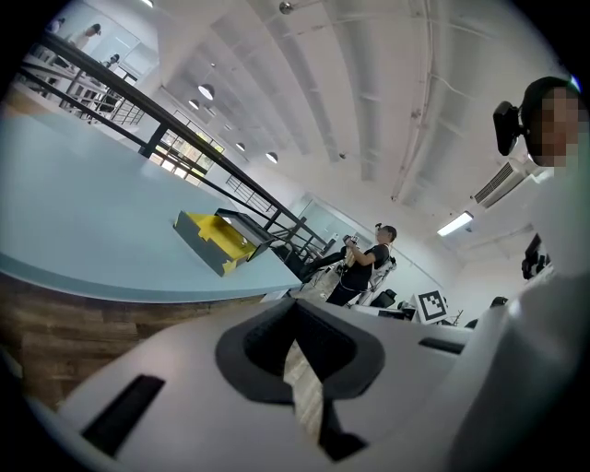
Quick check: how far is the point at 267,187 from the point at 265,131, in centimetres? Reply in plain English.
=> Measured in 3D, the distance from the point at 267,187 to the point at 265,131 is 231.3 cm.
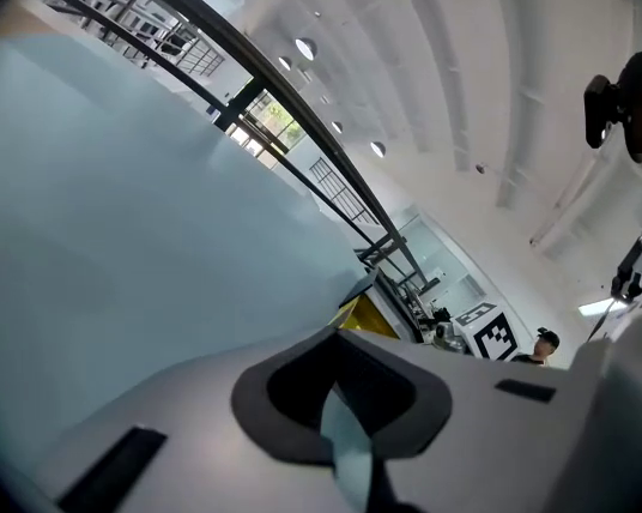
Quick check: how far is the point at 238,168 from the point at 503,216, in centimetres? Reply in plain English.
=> Measured in 3D, the distance from the point at 238,168 to the point at 503,216 is 490.8 cm.
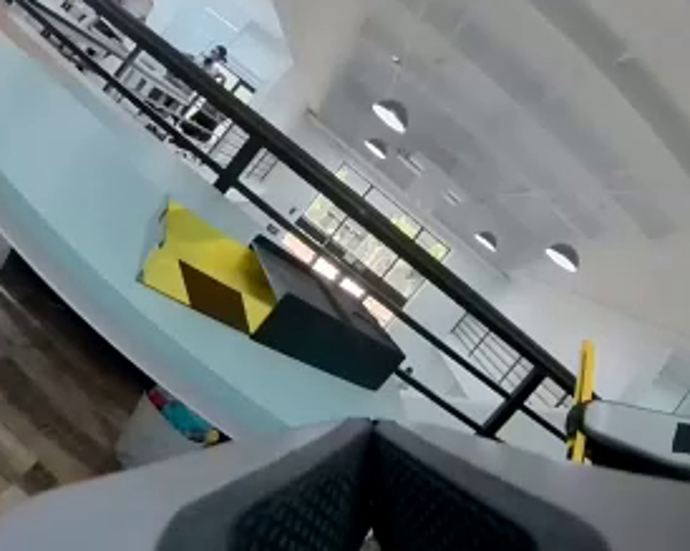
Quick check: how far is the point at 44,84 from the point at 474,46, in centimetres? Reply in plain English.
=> Measured in 3D, the distance from the point at 44,84 to the point at 474,46 is 439.4 cm.
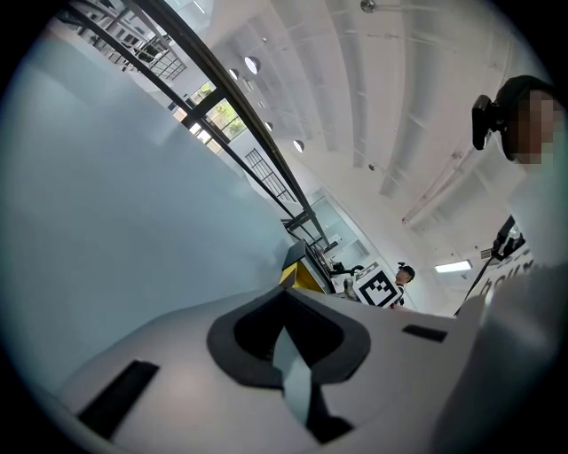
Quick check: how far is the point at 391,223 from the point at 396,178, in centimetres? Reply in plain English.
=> Measured in 3D, the distance from the point at 391,223 to the point at 396,178 is 152.2 cm.
